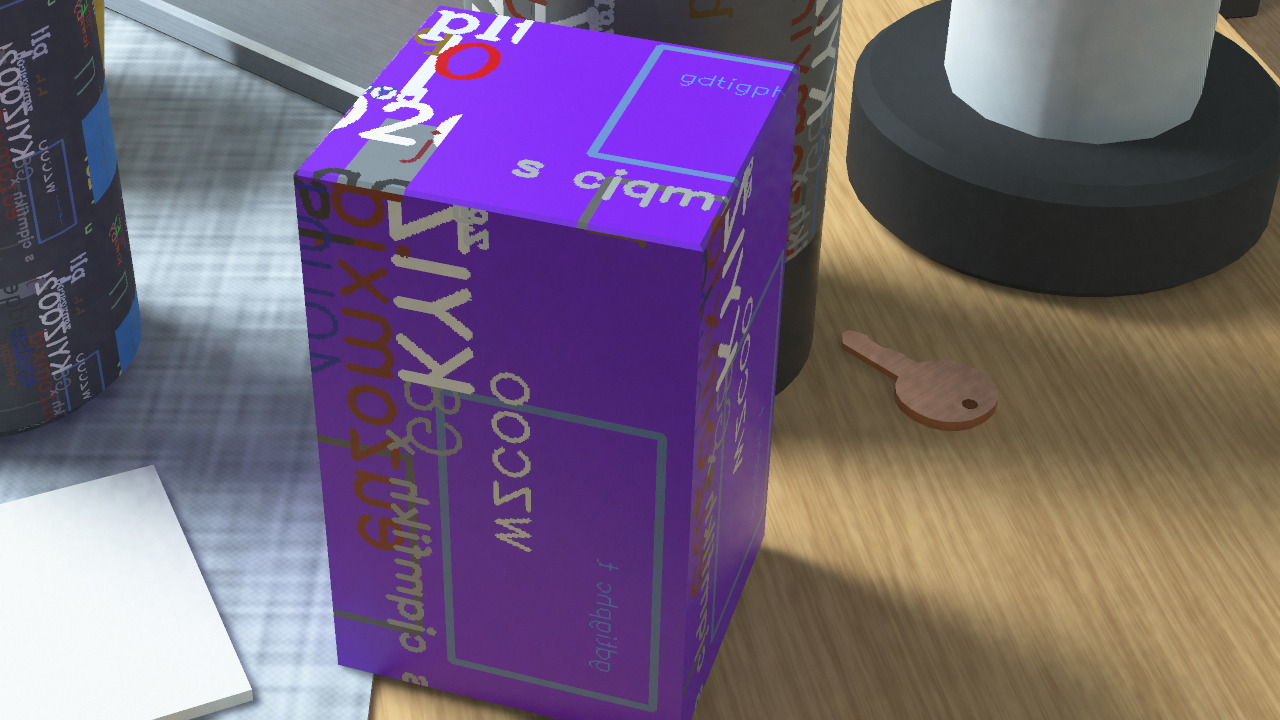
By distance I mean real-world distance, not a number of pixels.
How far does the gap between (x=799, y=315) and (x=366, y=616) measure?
0.144 meters

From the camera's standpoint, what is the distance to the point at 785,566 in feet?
1.528

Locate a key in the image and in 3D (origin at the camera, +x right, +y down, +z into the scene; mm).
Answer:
[930,386], at (72, 7, 516)

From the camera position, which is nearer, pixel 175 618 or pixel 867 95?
pixel 175 618

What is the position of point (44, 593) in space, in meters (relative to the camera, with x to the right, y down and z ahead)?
(-0.128, 0.050, 0.446)

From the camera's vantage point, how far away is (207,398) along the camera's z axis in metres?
0.508

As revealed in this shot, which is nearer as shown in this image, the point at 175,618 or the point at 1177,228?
the point at 175,618

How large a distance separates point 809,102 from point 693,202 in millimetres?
122

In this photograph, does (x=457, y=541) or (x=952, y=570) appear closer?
(x=457, y=541)

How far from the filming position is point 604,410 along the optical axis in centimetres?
37.2

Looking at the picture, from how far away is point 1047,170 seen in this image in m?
0.539

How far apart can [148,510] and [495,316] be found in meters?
0.139

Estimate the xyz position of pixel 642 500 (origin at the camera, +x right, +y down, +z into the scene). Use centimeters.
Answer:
(0.0, 2.6, 38.2)

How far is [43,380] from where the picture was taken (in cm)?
48.4

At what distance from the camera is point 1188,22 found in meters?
0.538

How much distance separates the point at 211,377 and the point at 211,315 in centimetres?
2.7

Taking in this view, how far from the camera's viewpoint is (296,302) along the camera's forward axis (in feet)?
1.776

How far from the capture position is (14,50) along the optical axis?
0.438 m
